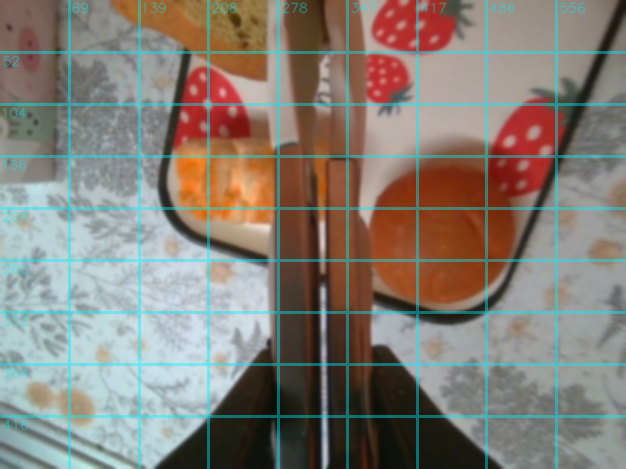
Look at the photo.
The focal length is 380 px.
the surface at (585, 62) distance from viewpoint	23.9 cm
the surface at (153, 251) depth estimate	32.0 cm
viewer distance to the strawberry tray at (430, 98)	26.0 cm
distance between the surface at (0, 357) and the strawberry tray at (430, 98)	45.5 cm
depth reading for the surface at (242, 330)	32.0 cm
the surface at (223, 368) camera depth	33.0 cm
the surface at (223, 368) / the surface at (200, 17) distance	28.7 cm
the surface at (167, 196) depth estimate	29.2 cm
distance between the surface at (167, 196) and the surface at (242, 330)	12.4 cm
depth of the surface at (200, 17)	10.9 cm
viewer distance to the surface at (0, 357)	36.9 cm
